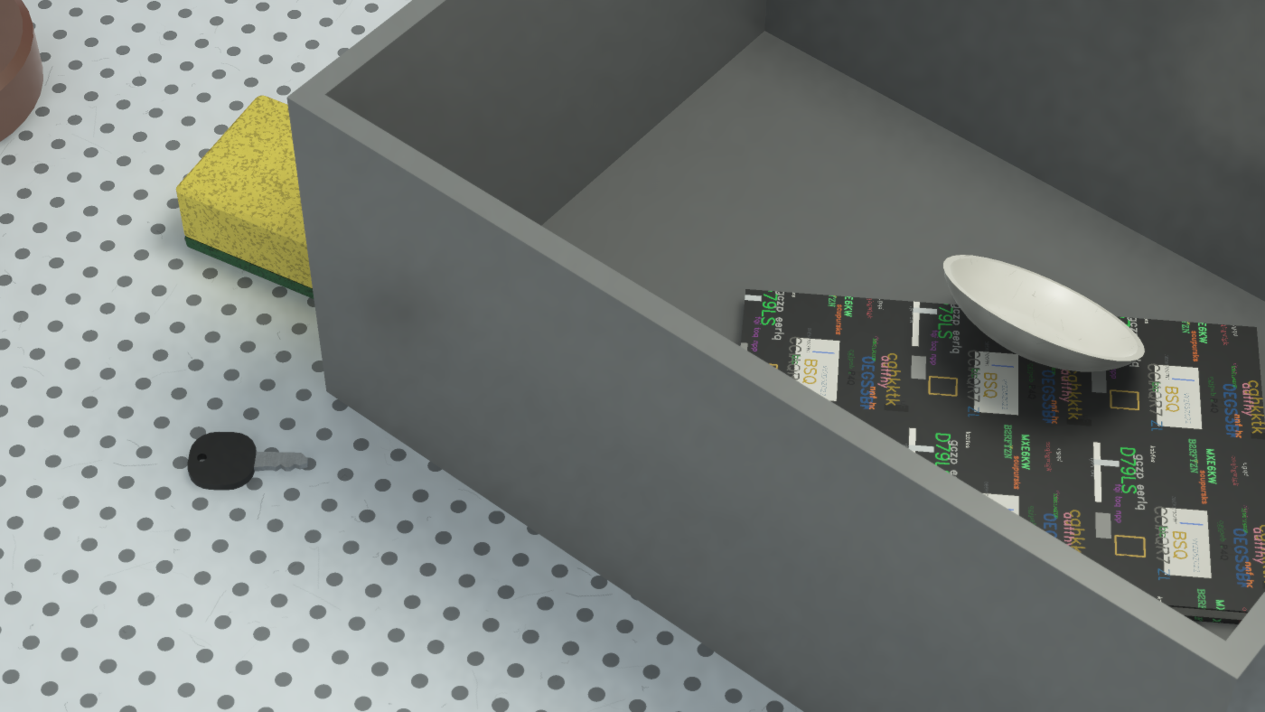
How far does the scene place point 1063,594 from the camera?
2.660ft

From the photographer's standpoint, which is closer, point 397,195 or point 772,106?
point 397,195

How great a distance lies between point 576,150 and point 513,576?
0.21 metres

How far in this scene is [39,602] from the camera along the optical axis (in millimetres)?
1000

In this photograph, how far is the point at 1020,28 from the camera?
109.6 cm

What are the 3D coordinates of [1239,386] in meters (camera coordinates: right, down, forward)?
(0.251, 0.013, 1.058)

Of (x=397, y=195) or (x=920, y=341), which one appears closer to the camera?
(x=397, y=195)

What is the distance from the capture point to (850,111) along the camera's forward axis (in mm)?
1175

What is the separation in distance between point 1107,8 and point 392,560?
1.213ft

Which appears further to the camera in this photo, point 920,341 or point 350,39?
point 350,39

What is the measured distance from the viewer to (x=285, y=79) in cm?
119.1

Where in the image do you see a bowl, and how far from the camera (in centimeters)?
(1039, 316), 107.9 centimeters

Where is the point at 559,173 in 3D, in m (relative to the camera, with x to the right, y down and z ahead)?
(-0.032, -0.080, 1.116)

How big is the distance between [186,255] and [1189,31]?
43.7cm

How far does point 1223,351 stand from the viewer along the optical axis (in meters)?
1.07

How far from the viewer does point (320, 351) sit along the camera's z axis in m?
1.08

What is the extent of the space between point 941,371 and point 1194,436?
106mm

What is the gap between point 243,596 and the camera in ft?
3.29
